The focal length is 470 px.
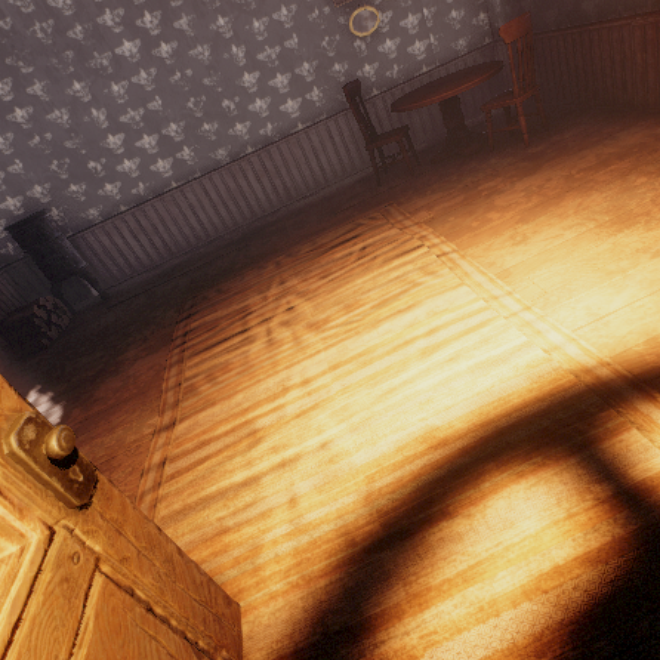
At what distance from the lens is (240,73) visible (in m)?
6.68

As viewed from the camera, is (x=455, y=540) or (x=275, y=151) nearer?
(x=455, y=540)

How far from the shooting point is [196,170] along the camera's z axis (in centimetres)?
712

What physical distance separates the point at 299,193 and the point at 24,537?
22.3 ft

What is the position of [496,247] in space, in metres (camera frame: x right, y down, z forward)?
(1.30, -0.63, 3.59)

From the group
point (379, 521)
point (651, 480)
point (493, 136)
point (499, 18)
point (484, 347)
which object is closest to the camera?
point (651, 480)

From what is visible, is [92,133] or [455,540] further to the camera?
[92,133]

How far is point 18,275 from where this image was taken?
288 inches

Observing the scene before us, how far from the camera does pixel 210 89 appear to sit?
264 inches

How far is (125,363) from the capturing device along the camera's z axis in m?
4.76

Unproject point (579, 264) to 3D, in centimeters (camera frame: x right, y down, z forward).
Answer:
(163, -43, 295)

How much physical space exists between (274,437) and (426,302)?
1375 millimetres

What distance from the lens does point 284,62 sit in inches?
264

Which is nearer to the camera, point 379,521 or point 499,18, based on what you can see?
point 379,521

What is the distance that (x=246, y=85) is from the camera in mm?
6751

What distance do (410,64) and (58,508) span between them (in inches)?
289

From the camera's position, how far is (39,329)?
251 inches

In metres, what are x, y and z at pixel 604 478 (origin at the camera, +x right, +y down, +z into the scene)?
(1.04, 0.56, 1.68)

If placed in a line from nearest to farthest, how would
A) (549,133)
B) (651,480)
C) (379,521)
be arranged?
(651,480) → (379,521) → (549,133)

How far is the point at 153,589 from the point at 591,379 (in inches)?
76.5

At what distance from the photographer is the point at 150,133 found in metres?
6.84

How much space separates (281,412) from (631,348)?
6.39 feet

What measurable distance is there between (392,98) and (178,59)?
2.93 metres
